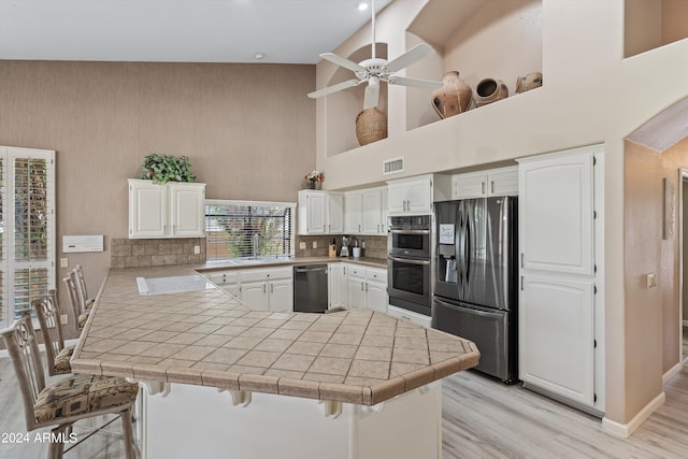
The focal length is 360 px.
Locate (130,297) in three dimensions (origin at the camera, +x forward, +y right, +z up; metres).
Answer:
(2.59, -1.55, -0.49)

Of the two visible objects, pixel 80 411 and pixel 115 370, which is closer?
pixel 115 370

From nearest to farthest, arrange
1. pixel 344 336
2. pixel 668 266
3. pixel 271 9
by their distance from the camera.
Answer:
pixel 344 336 → pixel 668 266 → pixel 271 9

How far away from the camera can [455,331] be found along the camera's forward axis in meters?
3.62

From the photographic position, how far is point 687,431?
2.54 m

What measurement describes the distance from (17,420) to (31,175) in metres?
2.81

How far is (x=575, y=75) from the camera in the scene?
8.95 feet

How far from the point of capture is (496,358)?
10.6 ft

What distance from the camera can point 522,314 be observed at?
308 centimetres

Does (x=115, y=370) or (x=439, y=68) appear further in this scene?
(x=439, y=68)

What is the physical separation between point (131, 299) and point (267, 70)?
4.36 m

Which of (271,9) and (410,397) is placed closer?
(410,397)

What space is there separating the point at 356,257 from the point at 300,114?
254 cm

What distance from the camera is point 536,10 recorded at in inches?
144

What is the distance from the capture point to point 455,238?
361 centimetres

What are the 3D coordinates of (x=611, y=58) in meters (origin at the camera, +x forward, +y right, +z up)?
(2.53, 1.89, 1.21)

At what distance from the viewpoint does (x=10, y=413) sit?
9.24ft

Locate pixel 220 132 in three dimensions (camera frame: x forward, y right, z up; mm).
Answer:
(5391, -1858, 1460)

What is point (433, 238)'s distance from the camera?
388 centimetres

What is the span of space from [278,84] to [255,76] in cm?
38

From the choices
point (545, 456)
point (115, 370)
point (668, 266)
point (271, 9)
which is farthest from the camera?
point (271, 9)

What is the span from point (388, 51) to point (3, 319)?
552 cm

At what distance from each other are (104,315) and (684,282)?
6464mm
